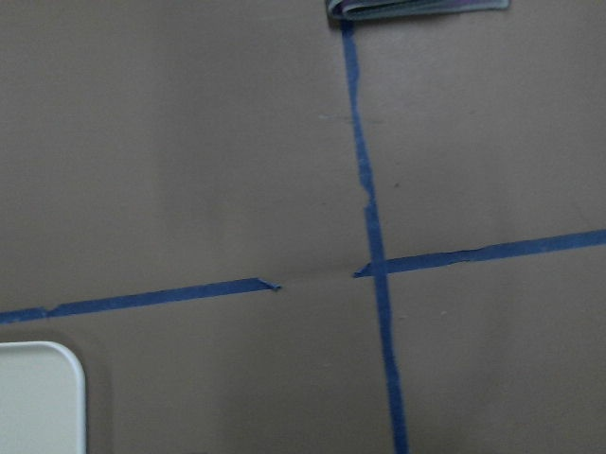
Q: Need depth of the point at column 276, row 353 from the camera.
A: about 32.2 centimeters
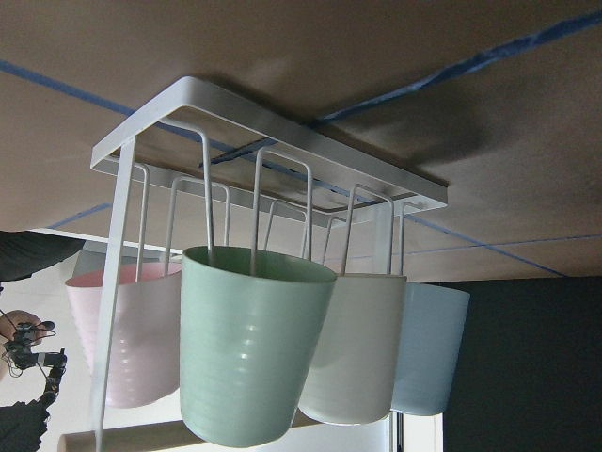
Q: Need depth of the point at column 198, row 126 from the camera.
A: about 22.5 centimeters
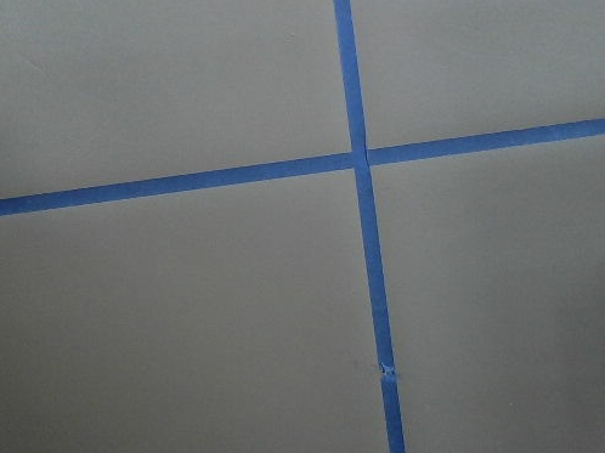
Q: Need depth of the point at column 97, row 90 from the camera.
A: about 34.0 centimeters
